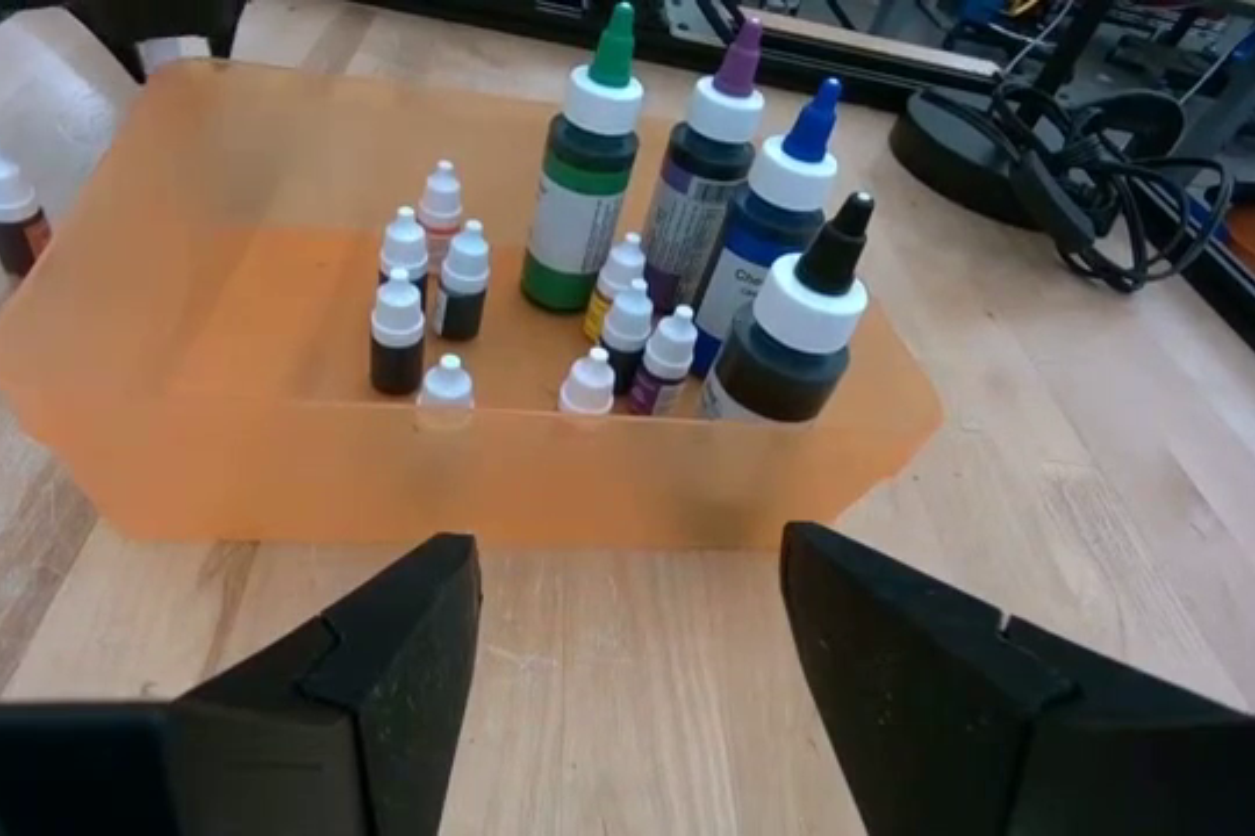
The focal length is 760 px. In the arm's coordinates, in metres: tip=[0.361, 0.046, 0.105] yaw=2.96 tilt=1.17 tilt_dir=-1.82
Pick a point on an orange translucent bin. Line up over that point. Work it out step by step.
Orange translucent bin: at (177, 340)
Spot straight below the gripper: (531, 817)
Error right in the image ≈ -0.136 m
Error up in the image ≈ 0.150 m
Image right, in the arm's axes = (cos(yaw), sin(yaw)) = (cos(2.96), sin(2.96)) = (-0.984, 0.181)
Image up, in the arm's axes = (-sin(yaw), cos(yaw)) = (-0.181, -0.984)
Move = error right × image right + error up × image up = -0.136 × (-0.984, 0.181) + 0.150 × (-0.181, -0.984) = (0.107, -0.172) m
Target = tip + move = (0.361, 0.046) + (0.107, -0.172) = (0.468, -0.126) m
Distance to move = √(0.107² + (-0.172)²) = 0.203 m
Already lined up (within 0.02 m)? 0.203 ≥ 0.02, so no
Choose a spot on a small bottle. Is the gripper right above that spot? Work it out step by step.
Small bottle: at (17, 228)
Spot straight below the gripper: (531, 817)
Error right in the image ≈ -0.197 m
Error up in the image ≈ 0.175 m
Image right, in the arm's axes = (cos(yaw), sin(yaw)) = (cos(2.96), sin(2.96)) = (-0.984, 0.181)
Image up, in the arm's axes = (-sin(yaw), cos(yaw)) = (-0.181, -0.984)
Move = error right × image right + error up × image up = -0.197 × (-0.984, 0.181) + 0.175 × (-0.181, -0.984) = (0.162, -0.208) m
Target = tip + move = (0.361, 0.046) + (0.162, -0.208) = (0.523, -0.162) m
Distance to move = √(0.162² + (-0.208)²) = 0.264 m
Lined up (within 0.02 m)? 0.264 ≥ 0.02, so no
